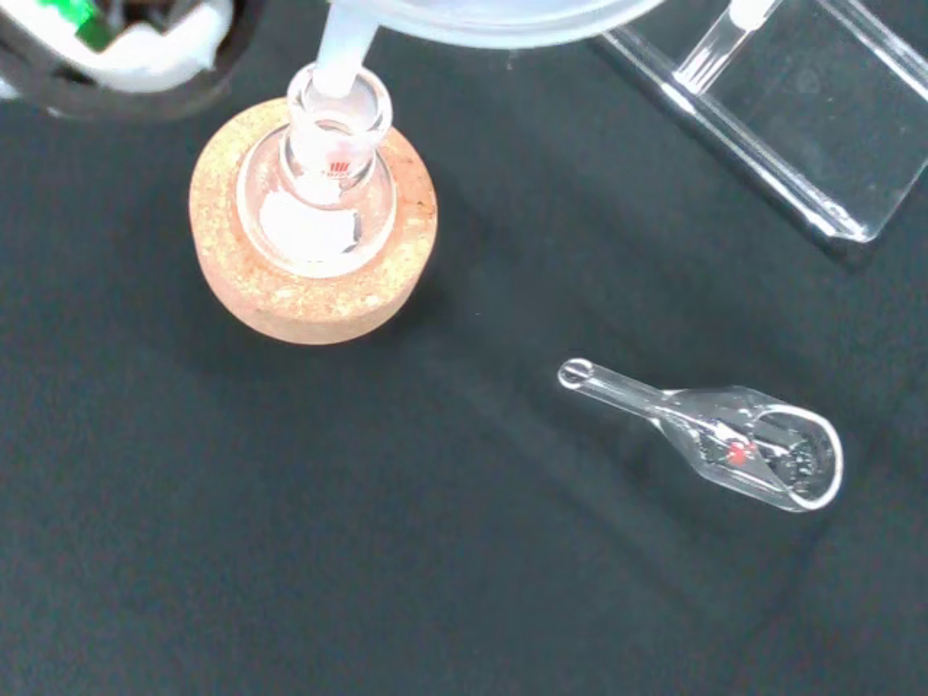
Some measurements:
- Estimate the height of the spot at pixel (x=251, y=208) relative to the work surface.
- Relative to the work surface, the height of the spot at pixel (x=251, y=208) is 1.3in.
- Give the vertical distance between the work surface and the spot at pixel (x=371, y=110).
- Relative to the work surface, the height of the spot at pixel (x=371, y=110) is 3.6in.
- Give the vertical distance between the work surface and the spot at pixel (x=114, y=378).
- Measured up from the work surface, the spot at pixel (x=114, y=378) is at 0.0in.
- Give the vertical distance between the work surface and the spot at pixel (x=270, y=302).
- The spot at pixel (x=270, y=302) is 1.1in above the work surface.
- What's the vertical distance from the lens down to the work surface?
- The camera is 11.7in above the work surface.
